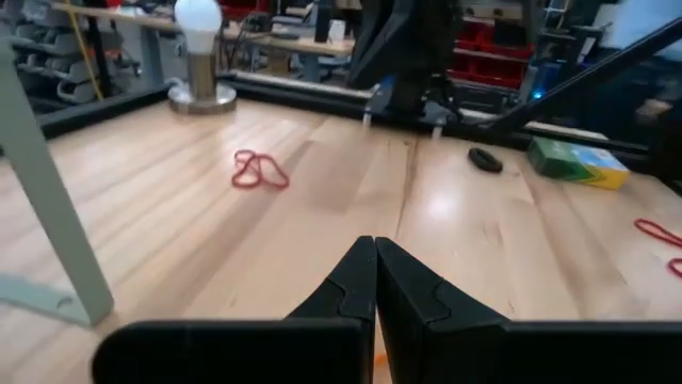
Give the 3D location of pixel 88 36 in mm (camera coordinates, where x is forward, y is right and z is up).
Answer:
(2236, -1671, 1037)

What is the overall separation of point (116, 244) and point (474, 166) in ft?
1.269

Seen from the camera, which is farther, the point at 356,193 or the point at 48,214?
the point at 356,193

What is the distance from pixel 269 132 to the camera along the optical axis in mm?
467

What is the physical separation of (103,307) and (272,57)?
11.399ft

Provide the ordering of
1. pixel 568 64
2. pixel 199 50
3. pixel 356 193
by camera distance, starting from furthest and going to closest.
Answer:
pixel 568 64 → pixel 199 50 → pixel 356 193

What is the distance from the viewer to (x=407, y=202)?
0.344 metres

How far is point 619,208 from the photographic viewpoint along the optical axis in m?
0.381

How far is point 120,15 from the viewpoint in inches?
73.56

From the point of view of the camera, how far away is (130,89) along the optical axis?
9.206ft

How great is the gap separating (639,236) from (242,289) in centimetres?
37.2

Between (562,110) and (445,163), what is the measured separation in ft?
0.642

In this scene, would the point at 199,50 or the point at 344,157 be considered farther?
the point at 199,50

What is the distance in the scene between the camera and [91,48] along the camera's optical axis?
7.469ft

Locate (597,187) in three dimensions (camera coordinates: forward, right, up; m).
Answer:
(0.423, 0.314, 0.010)

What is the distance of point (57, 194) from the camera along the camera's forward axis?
15.1cm

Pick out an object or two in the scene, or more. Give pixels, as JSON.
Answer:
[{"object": "red band", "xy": [259, 170]}]

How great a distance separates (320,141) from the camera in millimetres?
458
